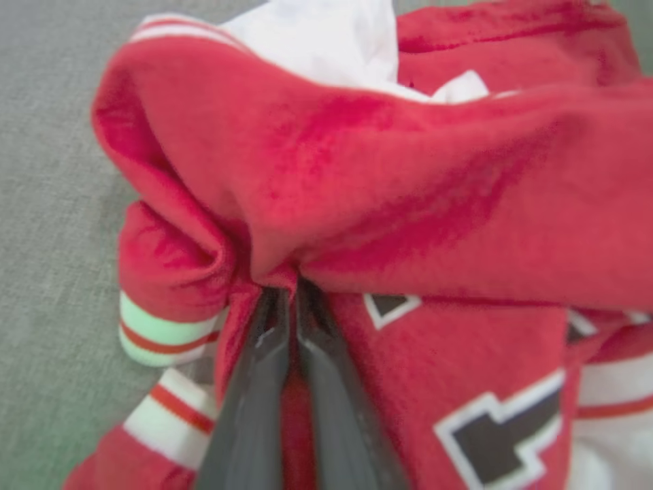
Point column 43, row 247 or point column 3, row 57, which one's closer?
point column 43, row 247
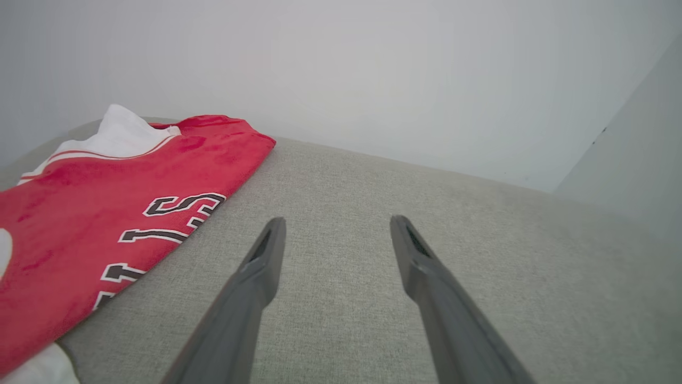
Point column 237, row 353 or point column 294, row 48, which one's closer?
point column 237, row 353
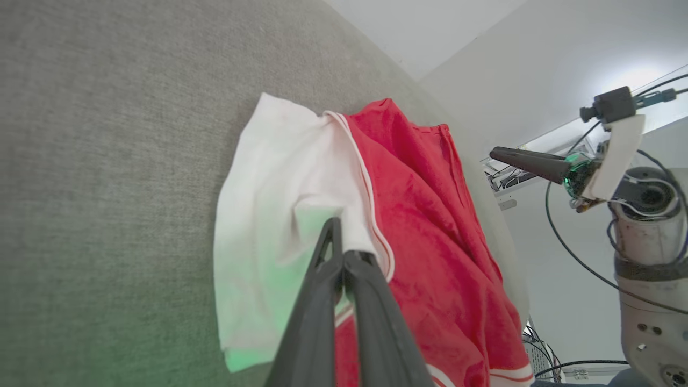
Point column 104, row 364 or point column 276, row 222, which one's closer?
point column 104, row 364
